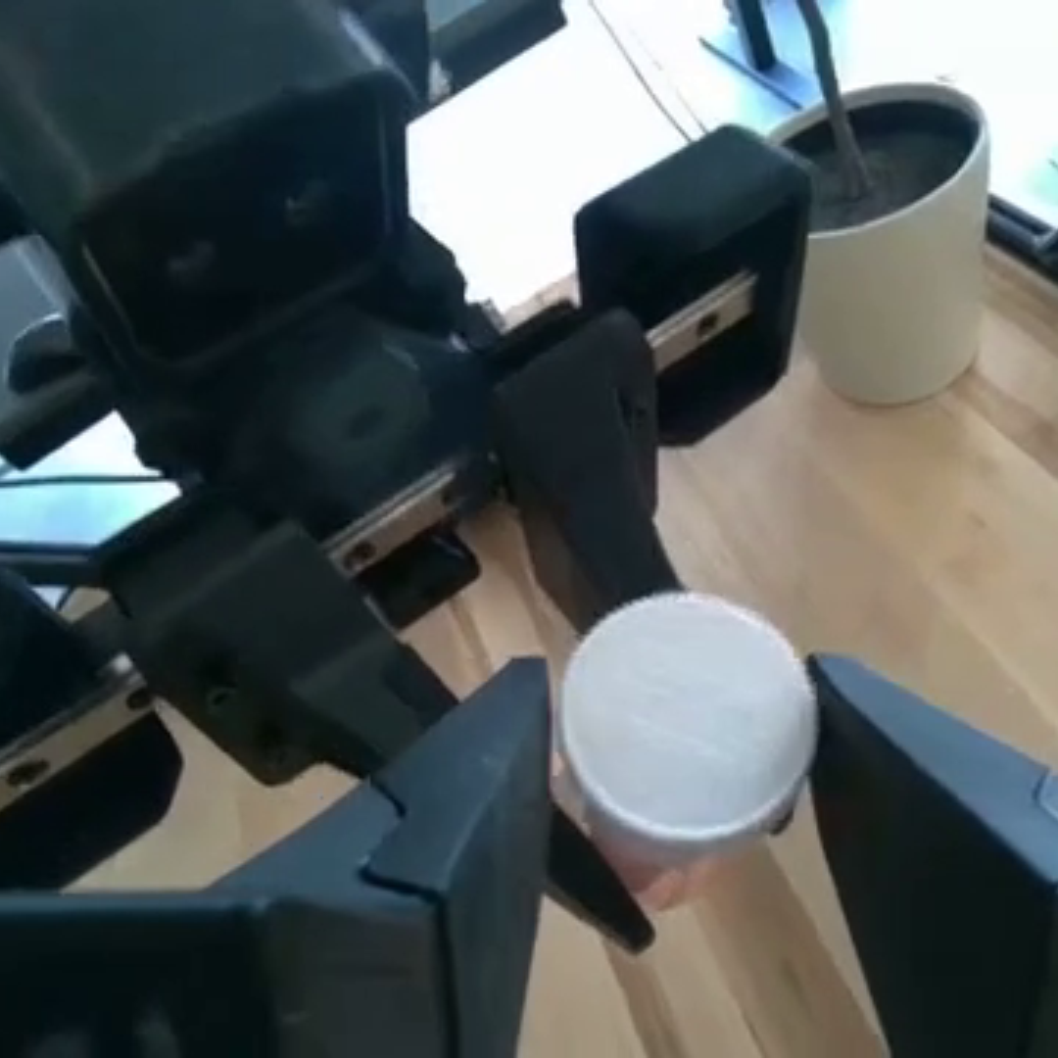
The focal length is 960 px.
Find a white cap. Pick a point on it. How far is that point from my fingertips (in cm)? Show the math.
Where the fingertips would meet: pixel (694, 692), depth ≈ 10.9 cm
White cap: pixel (677, 706), depth ≈ 10.2 cm
Ahead = object depth - fingertip depth = 10.2 - 10.9 = -0.7 cm
Right of the fingertips ≈ -0.2 cm
Down from the fingertips ≈ 0.0 cm
Distance = √(ahead² + right² + down²) = √((-0.7)² + (-0.2)² + 0.0²) = 0.7 cm
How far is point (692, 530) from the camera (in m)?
0.57
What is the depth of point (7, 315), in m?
1.04
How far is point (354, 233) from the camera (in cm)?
14.6
